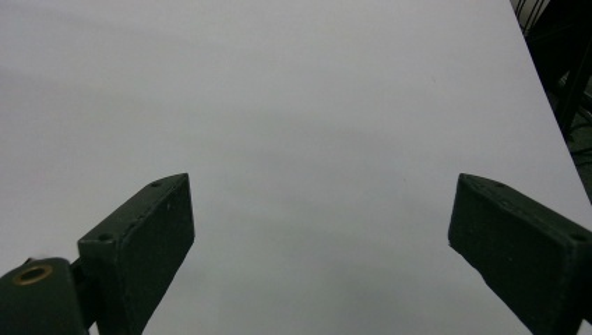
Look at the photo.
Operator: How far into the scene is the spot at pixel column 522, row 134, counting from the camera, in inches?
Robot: 7.6 inches
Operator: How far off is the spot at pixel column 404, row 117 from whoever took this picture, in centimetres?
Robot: 19.0 centimetres
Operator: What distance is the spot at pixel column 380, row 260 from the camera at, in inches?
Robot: 5.4 inches
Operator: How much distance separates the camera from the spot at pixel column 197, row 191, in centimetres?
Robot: 14.8 centimetres
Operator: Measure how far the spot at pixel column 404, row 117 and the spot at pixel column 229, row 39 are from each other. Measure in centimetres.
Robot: 13.5 centimetres
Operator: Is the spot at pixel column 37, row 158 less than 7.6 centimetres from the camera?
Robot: No
